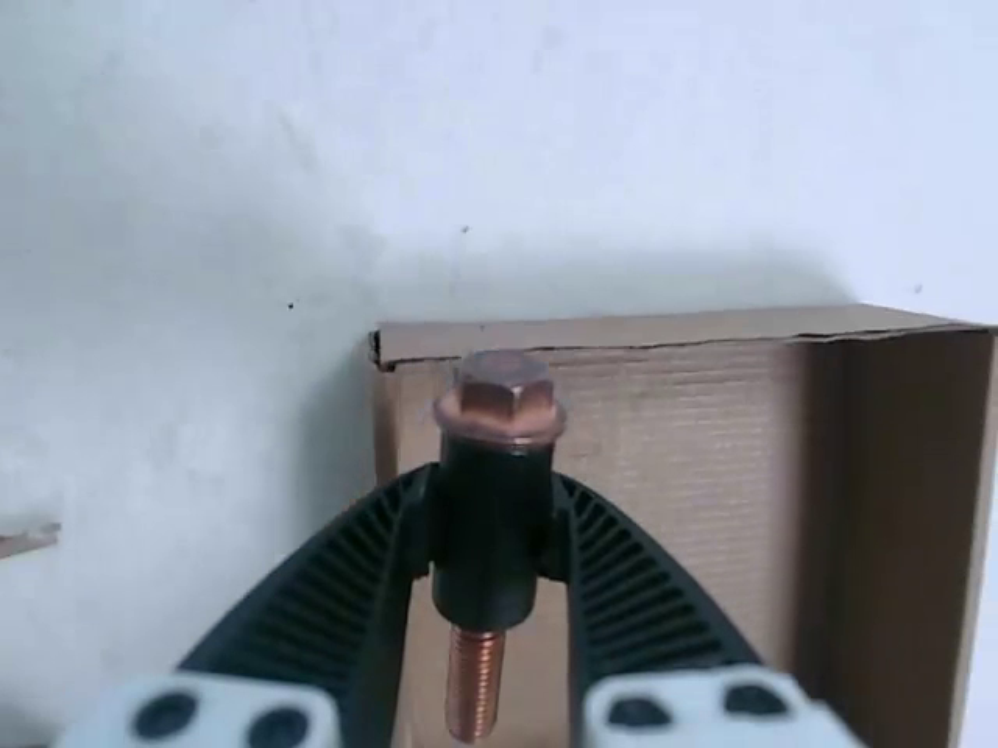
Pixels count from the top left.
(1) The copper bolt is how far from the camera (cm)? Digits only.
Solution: 11.0
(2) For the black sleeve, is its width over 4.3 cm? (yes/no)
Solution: No.
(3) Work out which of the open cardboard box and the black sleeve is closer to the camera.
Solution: black sleeve
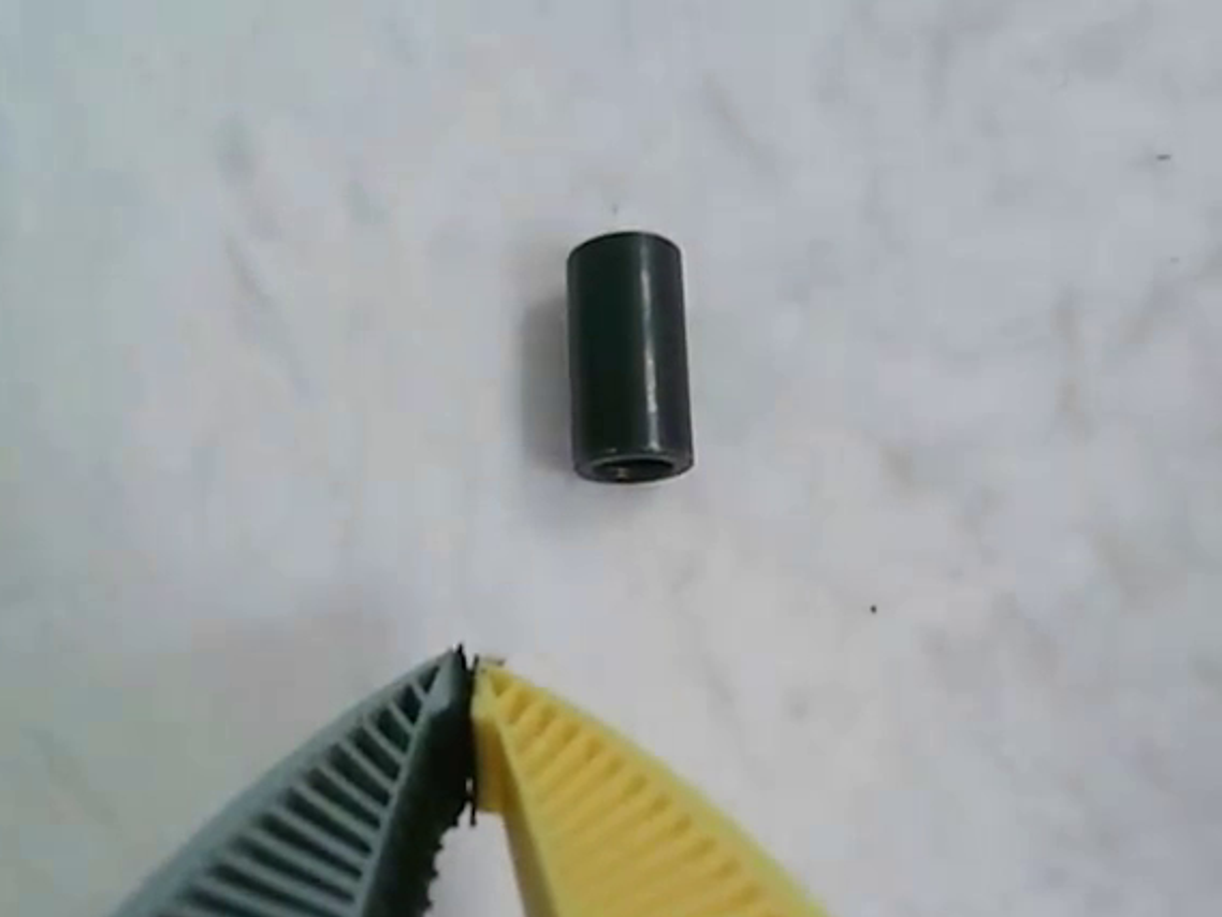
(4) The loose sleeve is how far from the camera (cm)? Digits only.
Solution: 14.4
